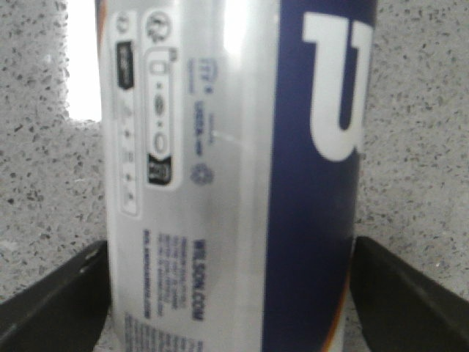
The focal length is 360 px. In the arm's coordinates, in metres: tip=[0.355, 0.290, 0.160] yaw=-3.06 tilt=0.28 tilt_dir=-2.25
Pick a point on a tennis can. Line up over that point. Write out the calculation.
Tennis can: pixel (234, 183)
Where the gripper would land: (241, 266)
Offset right in the picture: about -0.008 m
Offset up in the picture: about 0.035 m
Picture right, in the arm's axes = (cos(yaw), sin(yaw)) = (cos(-3.06), sin(-3.06)) = (-0.997, -0.082)
Picture up, in the arm's axes = (-sin(yaw), cos(yaw)) = (0.082, -0.997)
Move = offset right * picture right + offset up * picture up = -0.008 * (-0.997, -0.082) + 0.035 * (0.082, -0.997) = (0.011, -0.034) m
Goal = tip + move = (0.355, 0.290) + (0.011, -0.034) = (0.366, 0.256) m
Length of the move = sqrt(0.011^2 + (-0.034)^2) = 0.036 m
Lined up to begin with (within 0.02 m)? 0.036 >= 0.02, so no
